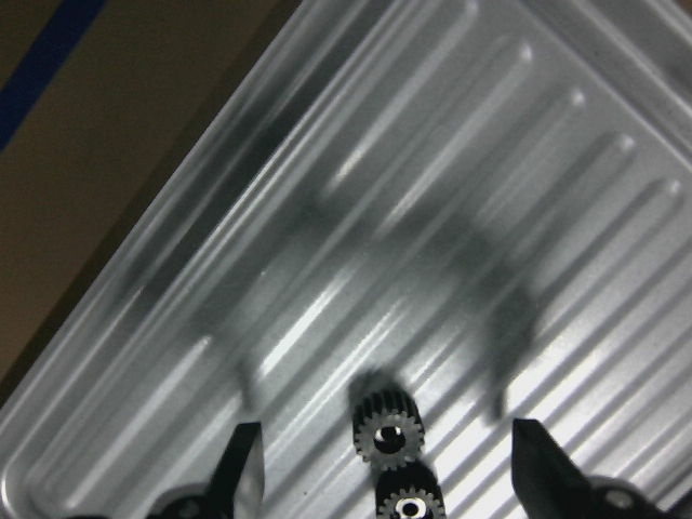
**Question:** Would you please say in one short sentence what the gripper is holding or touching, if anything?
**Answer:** The gripper doesn't appear to be holding anything, as its dark fingers are apart with two small toothed parts lying between them.

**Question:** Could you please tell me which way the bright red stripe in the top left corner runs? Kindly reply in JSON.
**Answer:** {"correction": "The stripe in the top left corner is dark blue, not bright red.", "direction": "diagonal, rising from lower left to upper right"}

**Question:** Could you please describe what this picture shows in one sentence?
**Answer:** A gripper's two dark fingers reach in from the bottom edge over a ribbed, silvery-grey tray, with two small gear-like parts between them and a brown surface with a dark blue stripe at the upper left.

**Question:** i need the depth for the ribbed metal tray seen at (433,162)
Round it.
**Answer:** About 0.15 metres.

